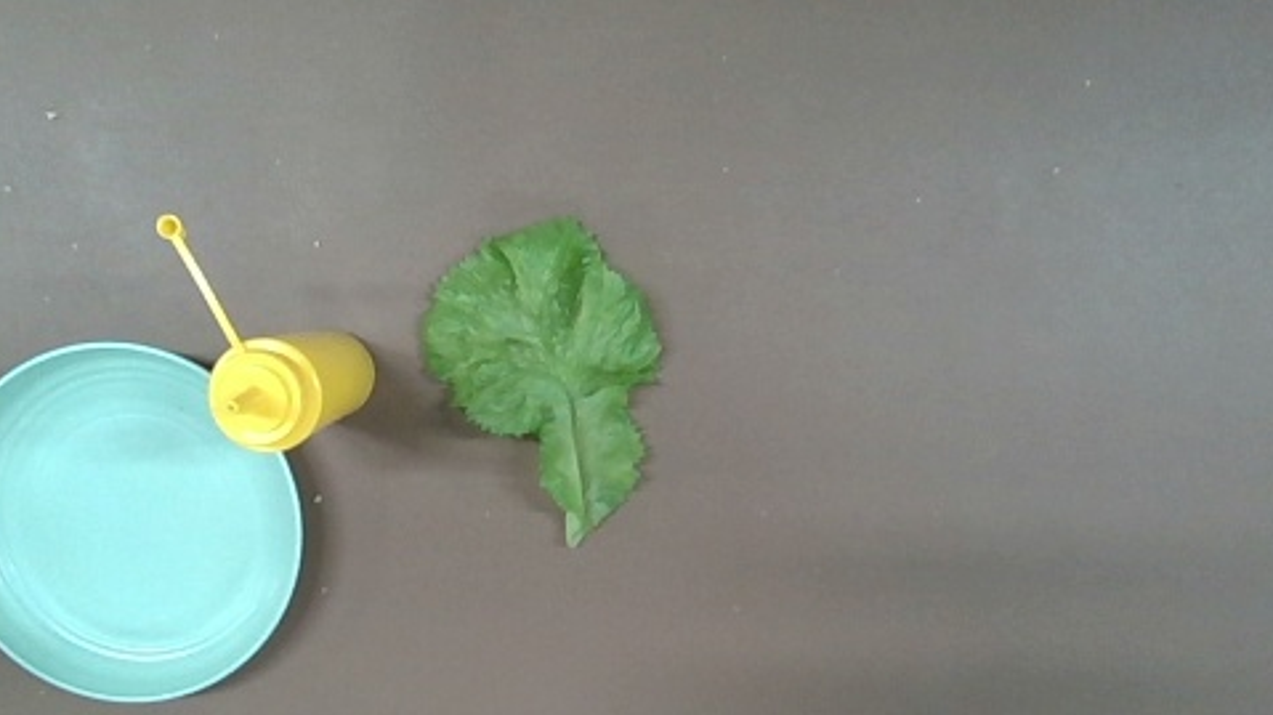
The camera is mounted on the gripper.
The physical width of the green lettuce leaf comes out to 0.141 m.
Along the camera's viewing axis, the green lettuce leaf is 0.543 m out.
